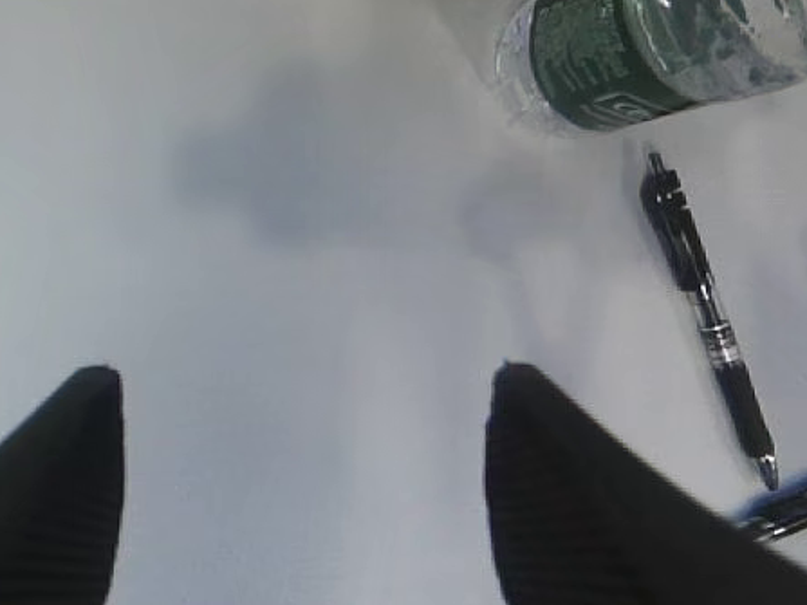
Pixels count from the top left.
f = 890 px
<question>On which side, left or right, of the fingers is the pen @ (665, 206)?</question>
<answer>right</answer>
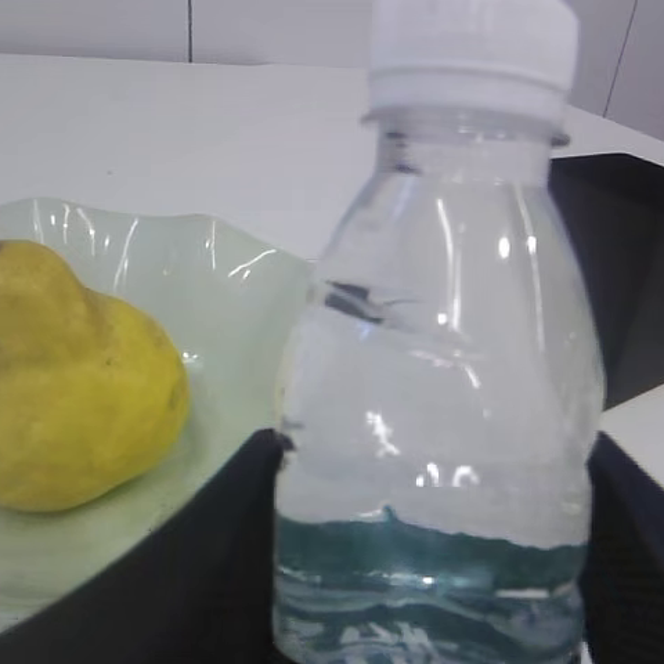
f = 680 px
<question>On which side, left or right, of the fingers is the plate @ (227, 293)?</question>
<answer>left</answer>
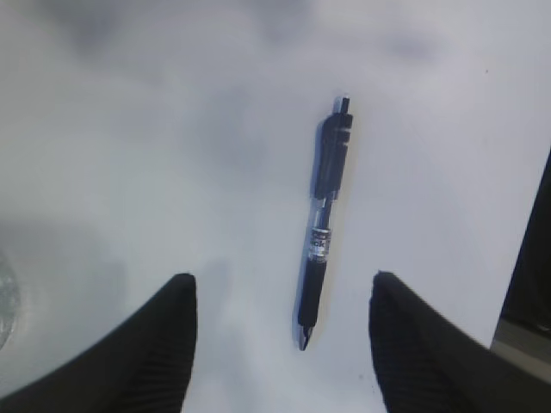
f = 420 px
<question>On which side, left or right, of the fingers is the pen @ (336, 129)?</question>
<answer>right</answer>
